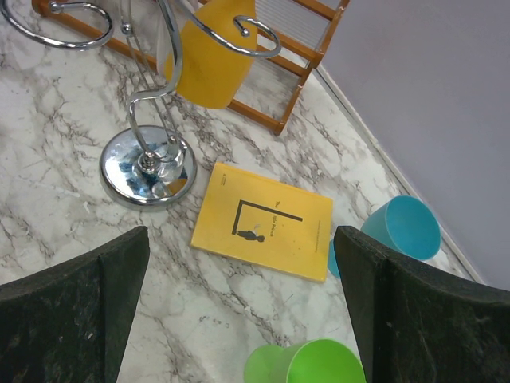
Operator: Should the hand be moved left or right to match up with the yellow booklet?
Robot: right
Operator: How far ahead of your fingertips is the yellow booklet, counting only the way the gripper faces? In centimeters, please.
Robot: 20.4
